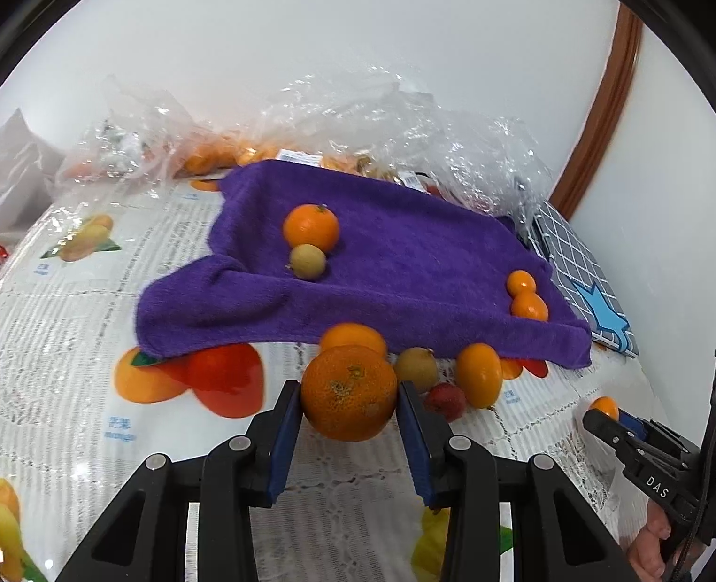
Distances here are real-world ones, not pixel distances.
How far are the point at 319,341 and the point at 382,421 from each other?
7.4 centimetres

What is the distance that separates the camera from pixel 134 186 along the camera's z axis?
21.9 cm

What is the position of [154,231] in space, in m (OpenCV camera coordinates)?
(-0.172, -0.054, 0.198)

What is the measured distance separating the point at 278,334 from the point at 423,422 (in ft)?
0.330

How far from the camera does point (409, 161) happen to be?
0.379 m

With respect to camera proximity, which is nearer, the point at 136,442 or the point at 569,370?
the point at 136,442

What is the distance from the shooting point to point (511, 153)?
35.3cm

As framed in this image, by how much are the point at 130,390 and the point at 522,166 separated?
501 millimetres

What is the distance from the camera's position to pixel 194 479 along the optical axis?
5.9 cm

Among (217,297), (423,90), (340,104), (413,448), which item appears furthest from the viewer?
(423,90)

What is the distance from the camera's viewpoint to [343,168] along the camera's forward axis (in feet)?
1.135

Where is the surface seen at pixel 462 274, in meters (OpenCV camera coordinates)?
(0.107, -0.018, 0.283)

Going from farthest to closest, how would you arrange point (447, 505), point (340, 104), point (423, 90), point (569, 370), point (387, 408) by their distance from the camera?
point (423, 90)
point (340, 104)
point (569, 370)
point (387, 408)
point (447, 505)

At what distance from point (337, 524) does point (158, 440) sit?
89mm

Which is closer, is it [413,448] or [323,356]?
[413,448]

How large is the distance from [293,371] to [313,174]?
22.8 cm

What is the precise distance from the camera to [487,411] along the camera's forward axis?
0.550 ft

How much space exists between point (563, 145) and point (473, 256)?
1.711 ft

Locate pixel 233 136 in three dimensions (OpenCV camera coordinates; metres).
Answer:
(-0.168, -0.216, 0.331)

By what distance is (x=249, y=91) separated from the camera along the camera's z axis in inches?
12.96

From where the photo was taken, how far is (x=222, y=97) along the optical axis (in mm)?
323

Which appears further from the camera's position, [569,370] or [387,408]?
[569,370]

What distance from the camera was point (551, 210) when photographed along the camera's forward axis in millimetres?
459
